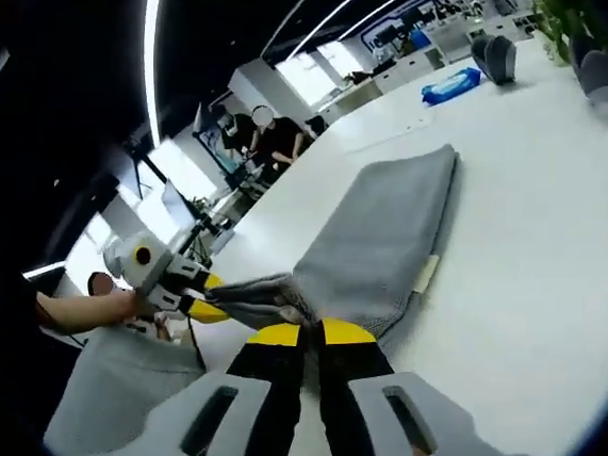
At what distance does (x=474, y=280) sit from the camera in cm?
13.2

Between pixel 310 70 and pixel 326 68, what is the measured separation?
57.3 centimetres

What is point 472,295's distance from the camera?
0.413 feet

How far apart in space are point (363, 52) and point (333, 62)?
1170 mm

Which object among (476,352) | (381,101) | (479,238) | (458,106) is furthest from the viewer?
(381,101)

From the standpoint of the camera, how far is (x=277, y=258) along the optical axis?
1.336 ft

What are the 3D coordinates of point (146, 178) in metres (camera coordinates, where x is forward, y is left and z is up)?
(3.887, 3.390, 1.030)

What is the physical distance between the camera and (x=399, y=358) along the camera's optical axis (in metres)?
0.134

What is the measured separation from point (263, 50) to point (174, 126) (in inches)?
105.49

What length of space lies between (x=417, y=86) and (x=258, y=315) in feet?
2.888

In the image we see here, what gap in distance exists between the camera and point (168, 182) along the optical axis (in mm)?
900

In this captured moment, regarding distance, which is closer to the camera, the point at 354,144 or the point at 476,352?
the point at 476,352

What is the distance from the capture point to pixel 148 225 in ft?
12.980

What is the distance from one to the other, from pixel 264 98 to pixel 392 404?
5002mm

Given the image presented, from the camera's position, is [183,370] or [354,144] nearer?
[183,370]

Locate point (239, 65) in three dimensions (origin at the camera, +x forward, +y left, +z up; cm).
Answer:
(384.3, 143.7, 354.6)

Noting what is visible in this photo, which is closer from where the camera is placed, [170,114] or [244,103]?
[170,114]

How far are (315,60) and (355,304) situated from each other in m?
6.984

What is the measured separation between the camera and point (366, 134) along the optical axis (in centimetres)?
59.5

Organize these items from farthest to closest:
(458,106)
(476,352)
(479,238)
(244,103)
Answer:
(244,103)
(458,106)
(479,238)
(476,352)

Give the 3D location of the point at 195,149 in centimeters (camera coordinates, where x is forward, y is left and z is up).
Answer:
(449.2, 248.6, 176.9)

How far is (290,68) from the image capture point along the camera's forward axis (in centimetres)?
487.3

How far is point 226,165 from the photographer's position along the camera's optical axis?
2007mm
